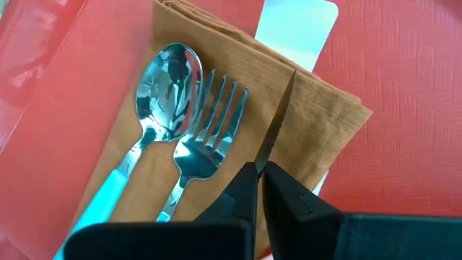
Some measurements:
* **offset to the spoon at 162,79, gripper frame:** left: 50 mm; up: 37 mm; forward: 33 mm
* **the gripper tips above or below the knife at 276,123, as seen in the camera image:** below
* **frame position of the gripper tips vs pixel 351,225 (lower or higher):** higher
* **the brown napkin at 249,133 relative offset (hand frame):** left: 3 mm; up: 10 mm; forward: 21 mm
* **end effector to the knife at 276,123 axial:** 16 mm
